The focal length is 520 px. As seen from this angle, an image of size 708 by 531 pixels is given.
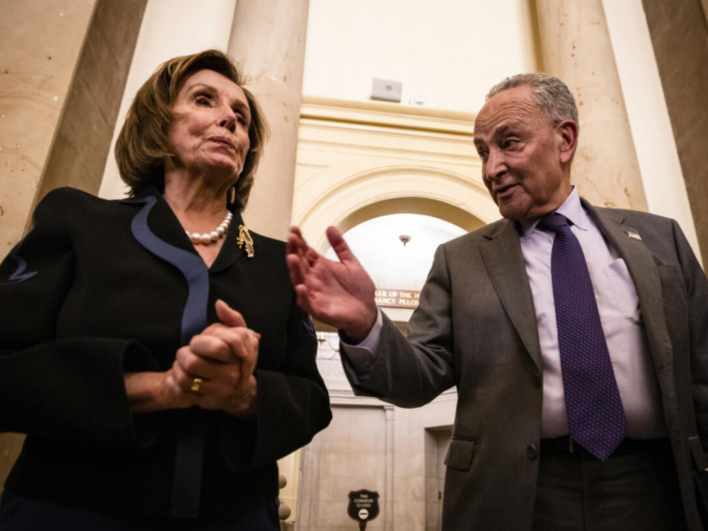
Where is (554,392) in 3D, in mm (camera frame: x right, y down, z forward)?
(542, 345, 1430)

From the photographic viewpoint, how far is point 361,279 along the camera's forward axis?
3.93 ft

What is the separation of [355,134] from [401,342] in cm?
349

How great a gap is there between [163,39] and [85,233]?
2.92m

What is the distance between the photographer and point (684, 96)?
150 inches

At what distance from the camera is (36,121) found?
2071 millimetres

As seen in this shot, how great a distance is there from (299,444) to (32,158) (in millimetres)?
1686

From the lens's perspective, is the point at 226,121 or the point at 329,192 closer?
the point at 226,121

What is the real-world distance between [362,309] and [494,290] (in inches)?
23.1

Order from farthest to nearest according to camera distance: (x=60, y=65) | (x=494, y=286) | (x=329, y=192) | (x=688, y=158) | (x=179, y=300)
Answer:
(x=329, y=192) → (x=688, y=158) → (x=60, y=65) → (x=494, y=286) → (x=179, y=300)

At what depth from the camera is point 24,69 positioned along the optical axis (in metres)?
2.13

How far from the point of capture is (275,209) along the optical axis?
10.5ft

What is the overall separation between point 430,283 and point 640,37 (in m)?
3.82

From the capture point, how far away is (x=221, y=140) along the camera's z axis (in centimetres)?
133

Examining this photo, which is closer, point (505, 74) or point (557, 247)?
point (557, 247)

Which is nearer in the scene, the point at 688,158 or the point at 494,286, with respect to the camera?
the point at 494,286

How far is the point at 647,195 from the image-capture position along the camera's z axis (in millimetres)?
3699

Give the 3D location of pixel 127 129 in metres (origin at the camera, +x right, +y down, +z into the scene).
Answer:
(-0.62, -0.37, 1.40)

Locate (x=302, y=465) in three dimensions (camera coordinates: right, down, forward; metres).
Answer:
(-1.04, 4.02, 10.49)

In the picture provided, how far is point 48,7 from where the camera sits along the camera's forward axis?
2255 millimetres

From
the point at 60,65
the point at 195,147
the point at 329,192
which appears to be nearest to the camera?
the point at 195,147

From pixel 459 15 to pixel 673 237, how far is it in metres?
3.98

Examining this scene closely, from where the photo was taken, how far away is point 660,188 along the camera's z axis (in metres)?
3.70
